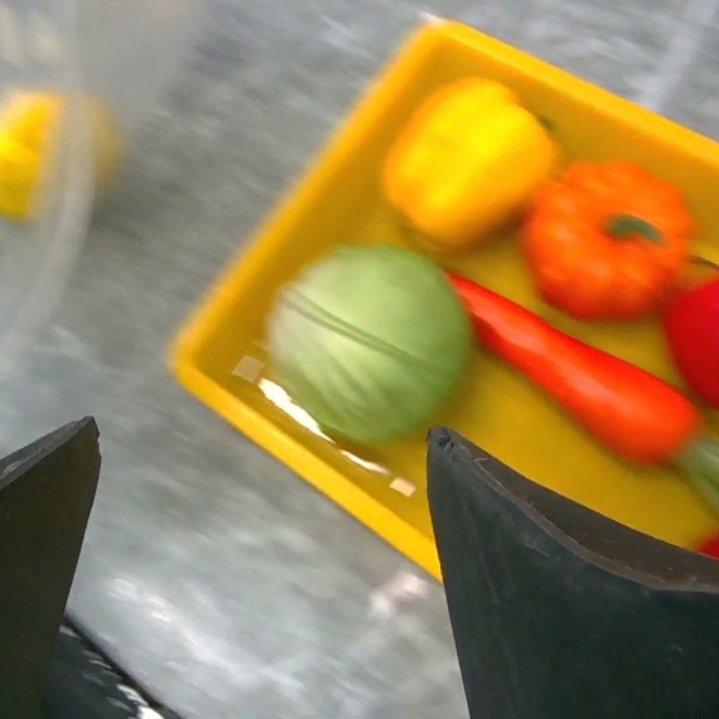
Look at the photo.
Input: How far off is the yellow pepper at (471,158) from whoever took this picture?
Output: 12.8 inches
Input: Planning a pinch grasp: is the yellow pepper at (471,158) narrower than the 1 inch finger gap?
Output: No
